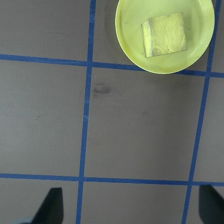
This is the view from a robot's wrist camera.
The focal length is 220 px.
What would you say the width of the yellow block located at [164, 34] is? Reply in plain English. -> Side to side, the width of the yellow block located at [164, 34] is about 2.8 inches.
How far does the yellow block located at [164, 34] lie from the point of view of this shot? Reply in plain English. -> The yellow block located at [164, 34] sits 14.4 inches from the camera.
